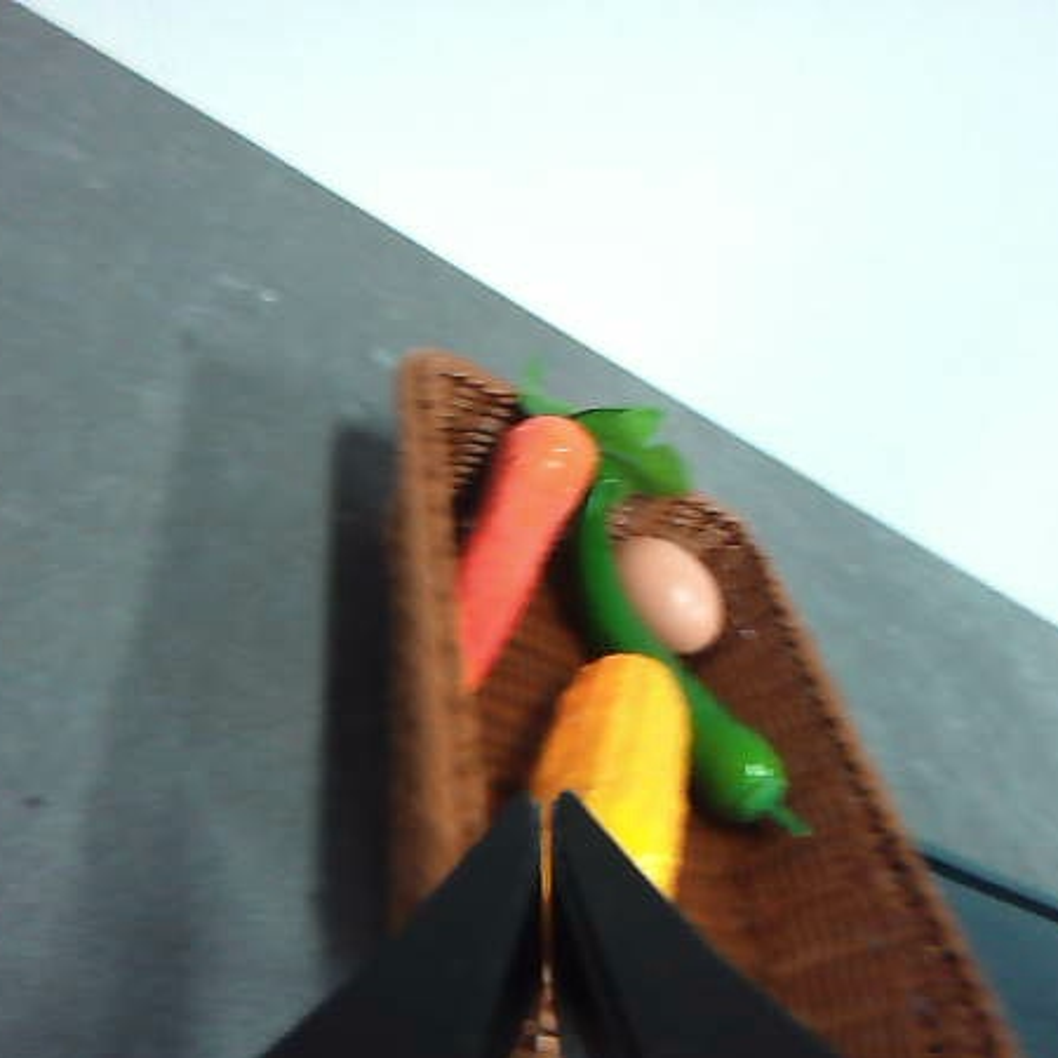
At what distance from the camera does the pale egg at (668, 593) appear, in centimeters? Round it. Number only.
45
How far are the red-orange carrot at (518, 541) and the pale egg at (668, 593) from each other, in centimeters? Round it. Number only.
9
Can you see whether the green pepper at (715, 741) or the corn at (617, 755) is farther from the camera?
green pepper
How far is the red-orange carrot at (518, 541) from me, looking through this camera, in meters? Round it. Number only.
0.38
